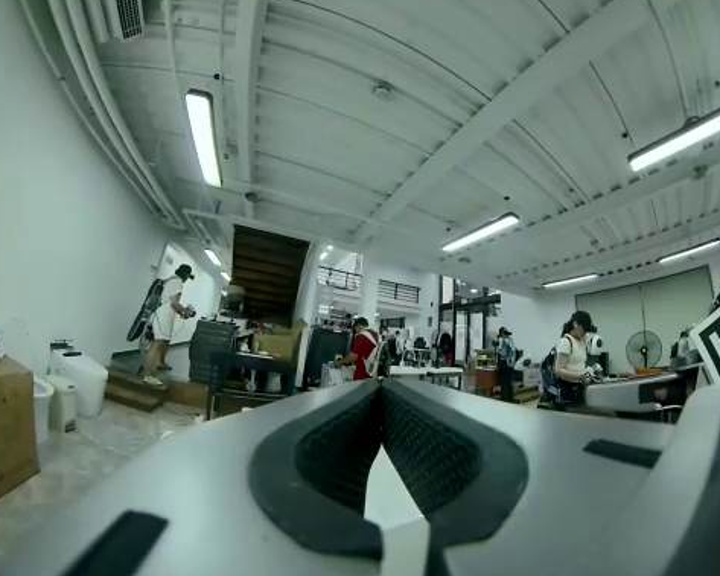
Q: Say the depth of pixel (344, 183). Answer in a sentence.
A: The distance from the camera to pixel (344, 183) is 7.8 ft.
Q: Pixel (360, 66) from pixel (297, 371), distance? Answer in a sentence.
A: The straight-line distance between pixel (360, 66) and pixel (297, 371) is 11.2 ft.
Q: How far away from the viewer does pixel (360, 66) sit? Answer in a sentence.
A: From the lens, pixel (360, 66) is about 3.6 ft away.
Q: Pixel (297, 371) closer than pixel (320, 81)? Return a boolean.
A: false
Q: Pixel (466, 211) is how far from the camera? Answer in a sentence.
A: The estimated depth of pixel (466, 211) from the camera is 8.3 ft.
